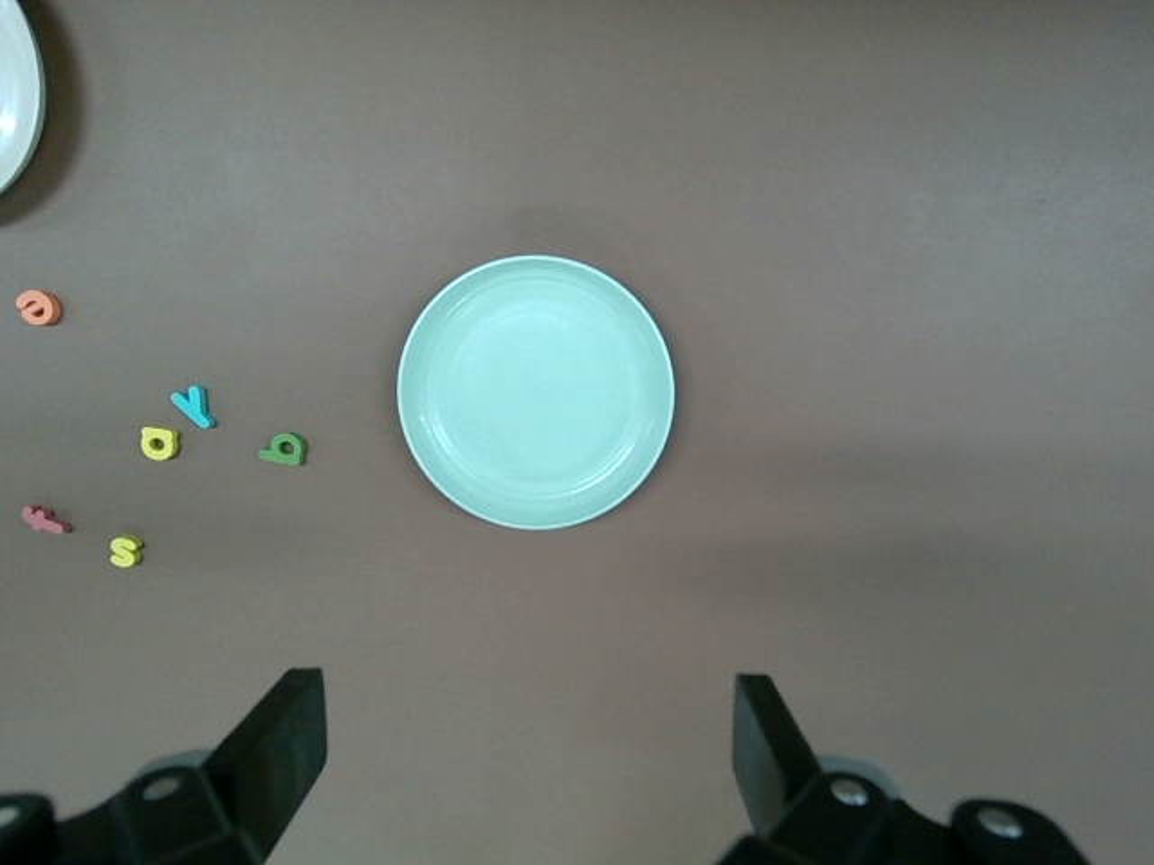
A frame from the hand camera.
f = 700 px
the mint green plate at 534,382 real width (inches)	7.8
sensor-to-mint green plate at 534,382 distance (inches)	20.5
